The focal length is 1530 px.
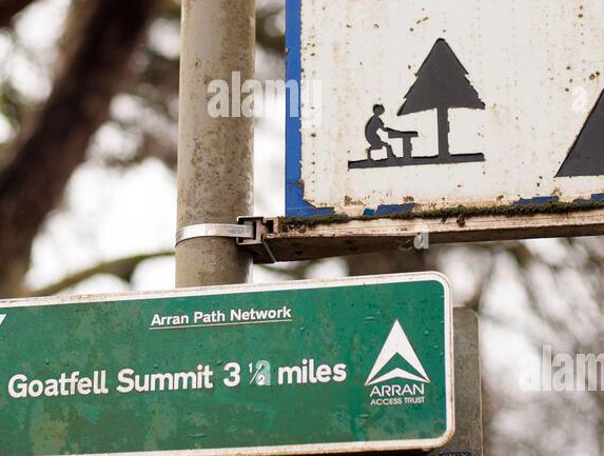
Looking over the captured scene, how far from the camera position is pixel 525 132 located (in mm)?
2440

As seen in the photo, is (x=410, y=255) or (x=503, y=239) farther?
(x=410, y=255)

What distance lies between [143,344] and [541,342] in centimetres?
918

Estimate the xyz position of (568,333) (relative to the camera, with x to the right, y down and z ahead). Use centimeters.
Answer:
(192, 76, 1116)

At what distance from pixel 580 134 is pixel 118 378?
82 cm

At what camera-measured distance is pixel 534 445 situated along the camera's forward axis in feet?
40.5

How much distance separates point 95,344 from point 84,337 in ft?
0.08

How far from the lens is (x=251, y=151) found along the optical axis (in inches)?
97.9

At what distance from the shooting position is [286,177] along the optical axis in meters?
2.51

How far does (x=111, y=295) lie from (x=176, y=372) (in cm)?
18

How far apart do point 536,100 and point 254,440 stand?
70 cm

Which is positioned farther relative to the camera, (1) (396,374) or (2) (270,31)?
(2) (270,31)

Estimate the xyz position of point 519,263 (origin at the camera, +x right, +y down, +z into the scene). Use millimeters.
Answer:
(1653, 271, 11737)

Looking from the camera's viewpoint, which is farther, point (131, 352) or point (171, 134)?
point (171, 134)

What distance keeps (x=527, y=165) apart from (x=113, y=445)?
78 cm

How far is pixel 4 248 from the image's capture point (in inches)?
343

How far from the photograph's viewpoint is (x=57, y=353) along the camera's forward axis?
2425 millimetres

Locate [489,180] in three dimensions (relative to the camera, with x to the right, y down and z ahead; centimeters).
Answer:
(30, -7, 242)

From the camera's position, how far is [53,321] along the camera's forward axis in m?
2.44

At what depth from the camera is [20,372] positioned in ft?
7.95

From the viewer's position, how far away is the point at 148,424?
233 centimetres
